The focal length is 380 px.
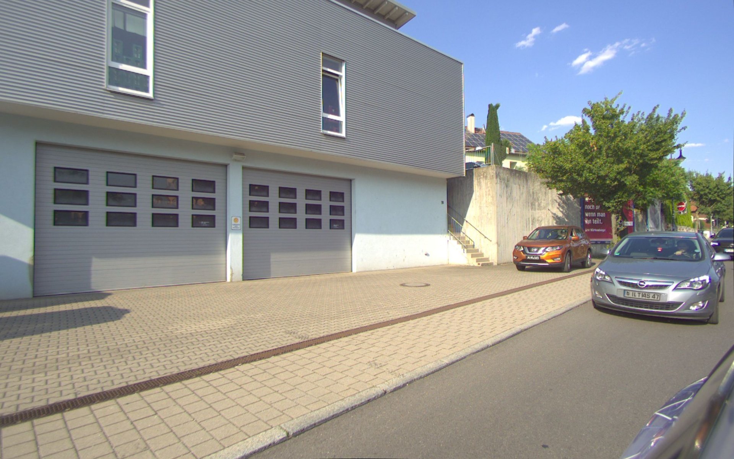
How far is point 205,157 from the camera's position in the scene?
1111cm

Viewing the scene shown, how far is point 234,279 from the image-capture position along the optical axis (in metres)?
11.5

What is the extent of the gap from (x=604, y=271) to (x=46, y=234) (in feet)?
39.6

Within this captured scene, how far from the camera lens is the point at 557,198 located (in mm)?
19919

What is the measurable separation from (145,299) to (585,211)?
67.9 feet

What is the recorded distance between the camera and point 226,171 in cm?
1168

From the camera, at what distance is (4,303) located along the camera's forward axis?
7.89 meters

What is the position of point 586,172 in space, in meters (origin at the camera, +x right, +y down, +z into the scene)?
(8.75, -1.96, 14.79)

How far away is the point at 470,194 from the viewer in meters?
18.4

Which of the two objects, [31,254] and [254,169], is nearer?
[31,254]

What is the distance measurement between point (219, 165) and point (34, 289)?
5.35m

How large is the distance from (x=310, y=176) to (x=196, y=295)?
20.4 ft

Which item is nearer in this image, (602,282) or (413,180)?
(602,282)

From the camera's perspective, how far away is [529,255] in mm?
13342

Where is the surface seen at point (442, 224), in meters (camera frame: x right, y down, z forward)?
(3.75, -0.01, 17.80)

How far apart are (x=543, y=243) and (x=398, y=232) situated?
553 centimetres

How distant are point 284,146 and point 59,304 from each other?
22.3 feet

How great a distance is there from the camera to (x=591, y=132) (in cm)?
1515

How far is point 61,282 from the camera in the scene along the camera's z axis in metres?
9.15

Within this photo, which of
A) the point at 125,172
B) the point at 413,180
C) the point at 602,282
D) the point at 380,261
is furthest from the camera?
the point at 413,180

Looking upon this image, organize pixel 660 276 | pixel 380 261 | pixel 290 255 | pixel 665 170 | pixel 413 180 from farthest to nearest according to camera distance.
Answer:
pixel 665 170
pixel 413 180
pixel 380 261
pixel 290 255
pixel 660 276

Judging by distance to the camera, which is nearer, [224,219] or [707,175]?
[224,219]

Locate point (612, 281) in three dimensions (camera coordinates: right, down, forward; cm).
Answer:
(426, 93, 647)
